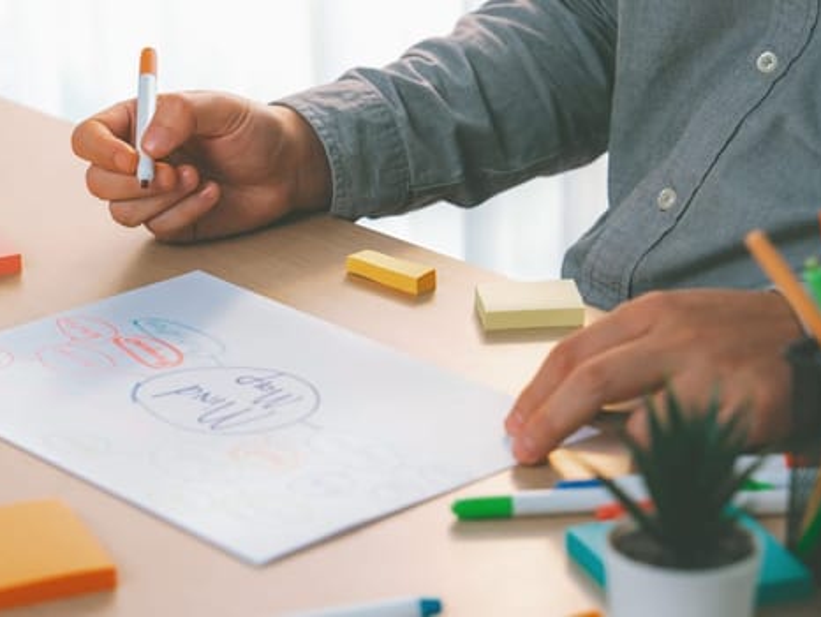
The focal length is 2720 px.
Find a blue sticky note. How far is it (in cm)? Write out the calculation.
Pixel: (770, 570)
Edge pixels: (568, 543), (809, 575)
Size in the image = sqrt((809 - 568)**2 + (575 - 543)**2) = 243 px
Actual size ~ 9.3 cm
Distance = focal length * actual size / size in the image = 2720 * 9.3 / 243 = 104.1 cm
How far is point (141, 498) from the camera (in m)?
1.127
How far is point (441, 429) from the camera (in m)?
1.181
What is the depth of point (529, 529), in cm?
109.7
